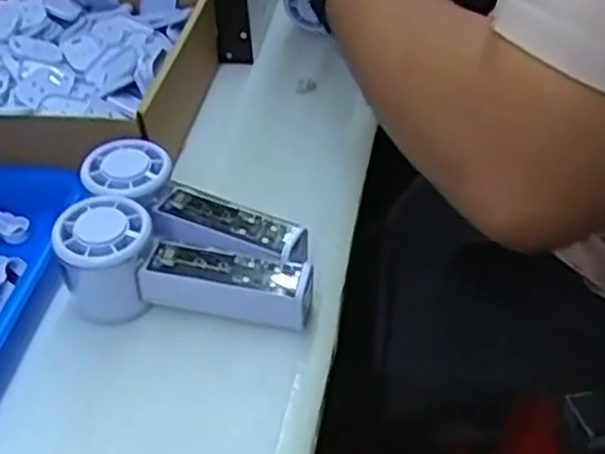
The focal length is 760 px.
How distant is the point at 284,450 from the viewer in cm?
39.8

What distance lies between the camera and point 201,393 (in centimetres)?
43.3

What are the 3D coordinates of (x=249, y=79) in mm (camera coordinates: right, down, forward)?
(-48, -134, 693)

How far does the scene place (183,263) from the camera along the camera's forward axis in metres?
0.450

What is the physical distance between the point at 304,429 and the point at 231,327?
82 millimetres

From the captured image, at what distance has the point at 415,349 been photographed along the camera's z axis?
0.642 meters

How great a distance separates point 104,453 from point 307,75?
1.207 ft

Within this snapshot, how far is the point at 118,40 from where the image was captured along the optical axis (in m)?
0.616

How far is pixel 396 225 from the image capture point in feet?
2.034

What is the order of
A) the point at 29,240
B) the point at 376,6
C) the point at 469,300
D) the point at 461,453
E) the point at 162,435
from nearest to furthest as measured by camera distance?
the point at 162,435, the point at 376,6, the point at 29,240, the point at 469,300, the point at 461,453

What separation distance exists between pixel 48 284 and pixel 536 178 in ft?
0.943

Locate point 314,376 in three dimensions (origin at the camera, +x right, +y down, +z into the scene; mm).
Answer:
(7, 84, 432)

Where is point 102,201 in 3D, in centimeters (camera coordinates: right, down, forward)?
(-12.3, -1.6, 46.8)

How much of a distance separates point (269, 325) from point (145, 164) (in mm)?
136

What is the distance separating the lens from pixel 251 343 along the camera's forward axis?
1.491 ft

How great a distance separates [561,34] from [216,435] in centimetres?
26.8

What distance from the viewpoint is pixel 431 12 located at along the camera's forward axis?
0.445 meters

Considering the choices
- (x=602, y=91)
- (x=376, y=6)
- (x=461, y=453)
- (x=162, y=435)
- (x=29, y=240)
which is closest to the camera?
(x=602, y=91)

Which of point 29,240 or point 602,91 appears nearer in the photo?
point 602,91

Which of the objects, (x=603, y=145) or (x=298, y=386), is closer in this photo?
(x=603, y=145)

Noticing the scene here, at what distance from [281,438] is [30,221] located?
248mm

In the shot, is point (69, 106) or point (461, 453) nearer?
point (69, 106)

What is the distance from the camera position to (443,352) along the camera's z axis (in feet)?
2.079
